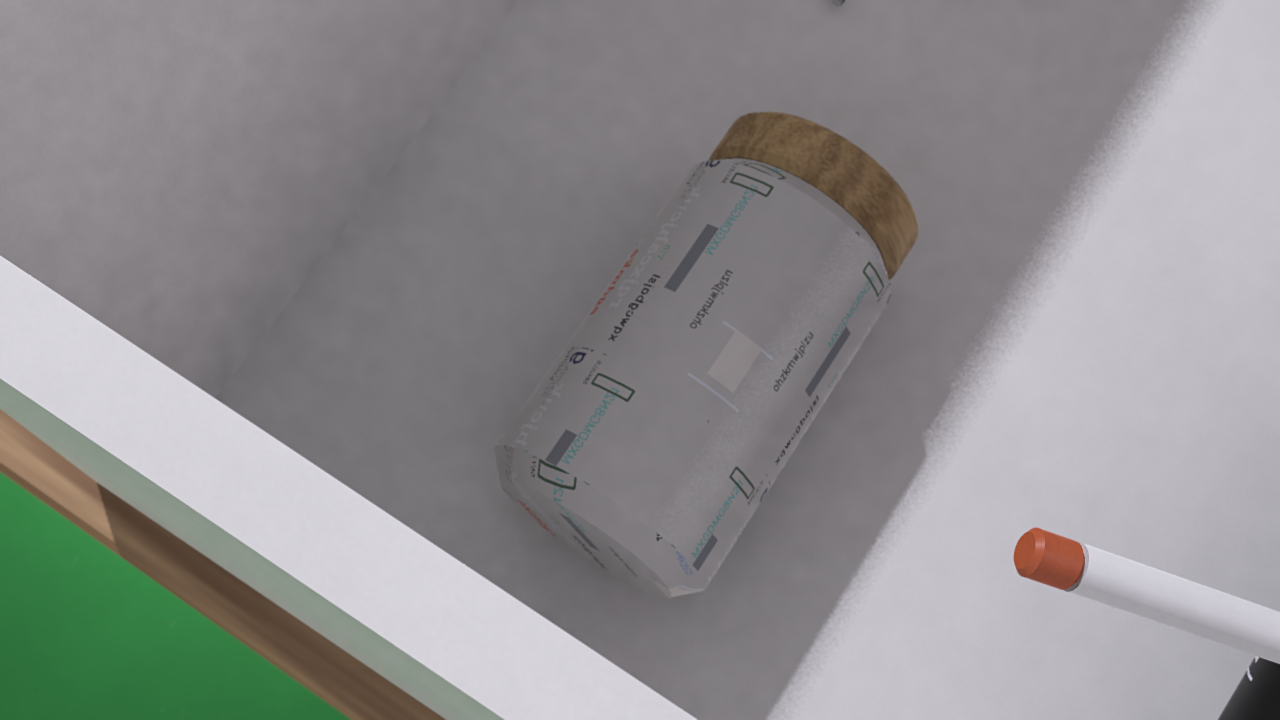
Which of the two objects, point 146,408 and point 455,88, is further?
point 455,88

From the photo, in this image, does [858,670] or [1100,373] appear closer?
[858,670]

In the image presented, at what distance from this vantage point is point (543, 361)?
0.428 m

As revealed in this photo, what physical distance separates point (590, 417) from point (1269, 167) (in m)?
0.224

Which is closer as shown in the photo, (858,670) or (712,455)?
(712,455)

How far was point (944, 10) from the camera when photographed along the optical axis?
0.464m

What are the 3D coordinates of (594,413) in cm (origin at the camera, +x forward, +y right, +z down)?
(36.4, -1.0, 1.2)

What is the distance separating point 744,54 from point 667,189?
1.88 inches

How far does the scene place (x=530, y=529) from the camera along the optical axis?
415 millimetres

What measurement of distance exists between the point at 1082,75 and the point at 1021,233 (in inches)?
2.11

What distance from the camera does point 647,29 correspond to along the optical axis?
457 millimetres

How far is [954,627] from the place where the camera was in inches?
16.28

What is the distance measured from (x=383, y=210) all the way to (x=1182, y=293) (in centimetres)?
22.3

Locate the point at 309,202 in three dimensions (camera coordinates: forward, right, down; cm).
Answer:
(40.0, -8.3, -4.0)

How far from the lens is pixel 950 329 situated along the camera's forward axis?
0.436 meters

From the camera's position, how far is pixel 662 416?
1.187 feet

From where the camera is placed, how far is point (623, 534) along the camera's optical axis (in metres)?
0.359
